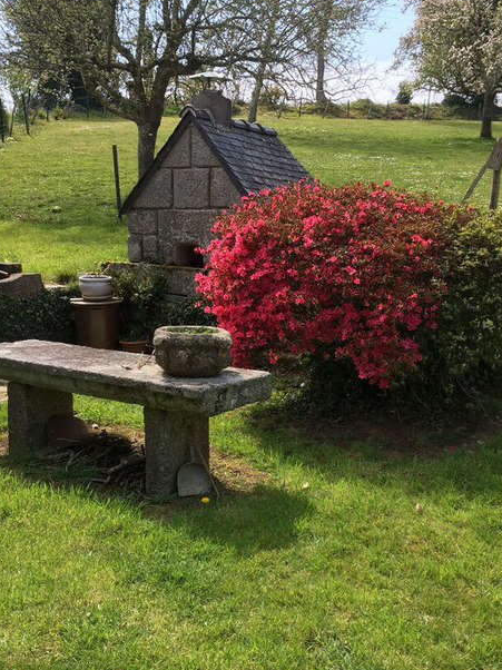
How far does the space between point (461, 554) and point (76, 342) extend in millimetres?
6510

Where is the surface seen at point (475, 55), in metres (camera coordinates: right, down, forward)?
(9.87, -12.24, 29.94)

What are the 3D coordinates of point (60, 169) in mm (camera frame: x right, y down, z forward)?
(-6294, -5453, 22921)

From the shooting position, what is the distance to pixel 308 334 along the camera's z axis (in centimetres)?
557

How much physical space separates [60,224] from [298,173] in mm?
9027

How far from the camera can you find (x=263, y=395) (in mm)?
4402

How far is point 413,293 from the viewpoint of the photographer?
535 centimetres

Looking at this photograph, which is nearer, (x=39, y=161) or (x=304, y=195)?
(x=304, y=195)

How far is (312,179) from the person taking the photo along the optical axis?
32.7 feet

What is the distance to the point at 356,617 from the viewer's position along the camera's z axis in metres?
3.06

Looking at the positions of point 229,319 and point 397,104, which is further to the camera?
point 397,104

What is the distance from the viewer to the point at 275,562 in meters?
3.53

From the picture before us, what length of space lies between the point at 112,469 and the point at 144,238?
5.19 m

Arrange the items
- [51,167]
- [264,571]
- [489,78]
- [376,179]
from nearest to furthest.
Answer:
1. [264,571]
2. [376,179]
3. [51,167]
4. [489,78]

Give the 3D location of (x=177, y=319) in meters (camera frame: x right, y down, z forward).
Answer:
(-0.93, -0.18, 8.58)

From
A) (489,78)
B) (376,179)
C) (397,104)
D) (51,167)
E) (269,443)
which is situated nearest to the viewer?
(269,443)

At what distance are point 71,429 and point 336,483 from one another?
212 cm

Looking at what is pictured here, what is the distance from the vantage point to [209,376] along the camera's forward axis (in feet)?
14.0

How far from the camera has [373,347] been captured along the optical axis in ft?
17.5

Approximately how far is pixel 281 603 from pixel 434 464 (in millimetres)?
2157

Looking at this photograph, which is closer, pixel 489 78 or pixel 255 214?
pixel 255 214

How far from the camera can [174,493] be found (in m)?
4.41

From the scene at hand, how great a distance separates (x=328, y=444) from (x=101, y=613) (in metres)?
2.75
